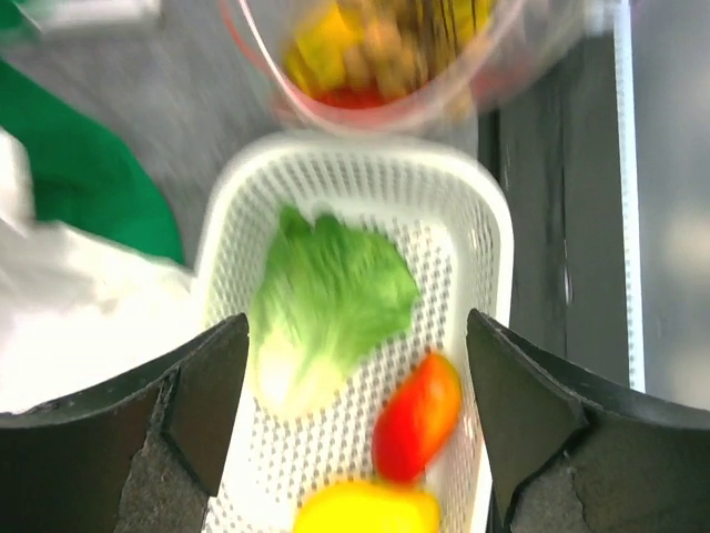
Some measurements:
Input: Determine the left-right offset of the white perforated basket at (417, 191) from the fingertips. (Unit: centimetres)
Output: right by 5.2
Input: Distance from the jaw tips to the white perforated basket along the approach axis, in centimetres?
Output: 21.7
